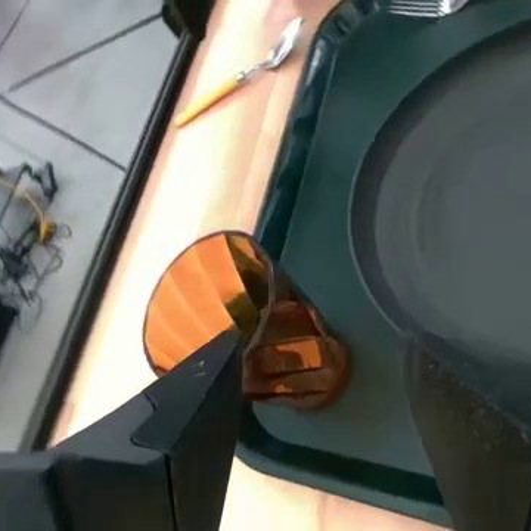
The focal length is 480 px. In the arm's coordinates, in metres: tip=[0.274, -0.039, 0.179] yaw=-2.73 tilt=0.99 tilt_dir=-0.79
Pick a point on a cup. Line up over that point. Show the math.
Cup: at (236, 317)
Spot straight below the gripper: (485, 470)
Error right in the image ≈ -0.121 m
Error up in the image ≈ 0.093 m
Image right, in the arm's axes = (cos(yaw), sin(yaw)) = (cos(-2.73), sin(-2.73)) = (-0.916, -0.400)
Image up, in the arm's axes = (-sin(yaw), cos(yaw)) = (0.400, -0.916)
Move = error right · image right + error up · image up = -0.121 · (-0.916, -0.400) + 0.093 · (0.400, -0.916) = (0.148, -0.037) m
New position = tip + move = (0.274, -0.039) + (0.148, -0.037) = (0.422, -0.076) m
Distance to move = √(0.148² + (-0.037)²) = 0.153 m
Lined up to begin with (within 0.02 m)? 0.153 ≥ 0.02, so no
